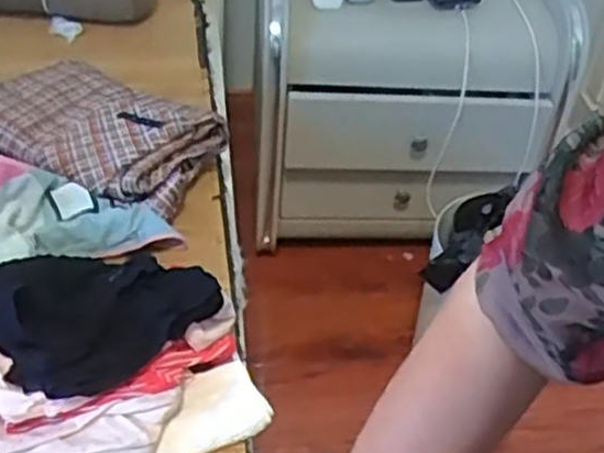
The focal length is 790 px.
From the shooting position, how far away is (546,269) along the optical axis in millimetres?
368

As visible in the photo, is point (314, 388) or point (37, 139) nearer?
point (37, 139)

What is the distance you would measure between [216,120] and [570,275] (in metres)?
0.61

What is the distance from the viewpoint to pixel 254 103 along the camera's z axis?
159.2cm

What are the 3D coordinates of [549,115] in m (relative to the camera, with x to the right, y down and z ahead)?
(0.381, -0.170, 1.200)

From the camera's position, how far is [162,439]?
0.62 meters

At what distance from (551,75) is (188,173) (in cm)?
62.8

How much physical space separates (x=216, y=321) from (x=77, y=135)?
29.0 centimetres

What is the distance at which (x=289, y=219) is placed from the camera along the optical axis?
1.35m

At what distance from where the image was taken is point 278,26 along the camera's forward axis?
3.744 feet

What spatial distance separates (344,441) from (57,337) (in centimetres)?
58.7

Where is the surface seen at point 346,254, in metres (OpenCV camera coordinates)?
(0.079, 0.050, 1.399)

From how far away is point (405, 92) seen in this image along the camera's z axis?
121.0 centimetres

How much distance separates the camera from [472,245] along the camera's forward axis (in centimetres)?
106.0

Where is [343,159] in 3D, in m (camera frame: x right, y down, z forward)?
(0.066, -0.104, 1.237)

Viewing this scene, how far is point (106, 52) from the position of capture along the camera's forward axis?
1.09 meters

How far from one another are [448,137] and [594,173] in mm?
831

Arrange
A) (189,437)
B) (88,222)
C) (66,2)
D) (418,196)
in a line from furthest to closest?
(418,196), (66,2), (88,222), (189,437)

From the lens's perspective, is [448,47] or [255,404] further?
[448,47]

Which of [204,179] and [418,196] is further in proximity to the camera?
[418,196]

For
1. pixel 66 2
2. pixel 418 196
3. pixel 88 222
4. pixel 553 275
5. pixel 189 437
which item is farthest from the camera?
pixel 418 196

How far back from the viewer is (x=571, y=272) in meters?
0.36

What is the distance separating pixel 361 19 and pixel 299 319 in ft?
1.61
